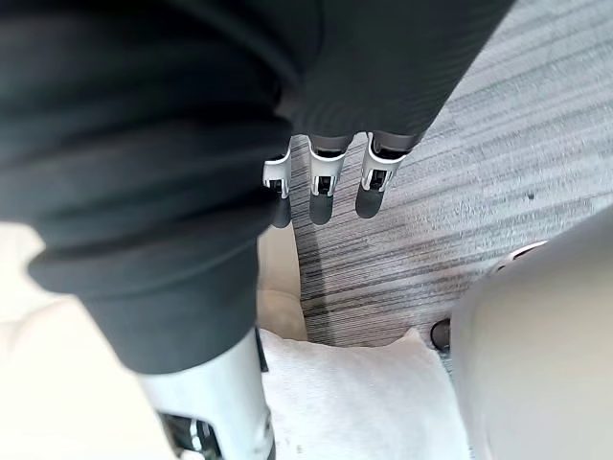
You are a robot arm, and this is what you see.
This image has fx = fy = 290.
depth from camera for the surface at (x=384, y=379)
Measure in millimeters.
315mm or so.
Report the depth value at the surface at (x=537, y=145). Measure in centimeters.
The surface at (x=537, y=145) sits about 52.4cm away.
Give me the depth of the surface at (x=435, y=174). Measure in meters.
It's about 0.581m away.
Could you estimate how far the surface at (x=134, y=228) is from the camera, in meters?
0.049m.
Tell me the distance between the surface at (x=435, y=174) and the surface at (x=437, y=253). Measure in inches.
It's about 6.3in.
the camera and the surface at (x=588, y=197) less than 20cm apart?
No.
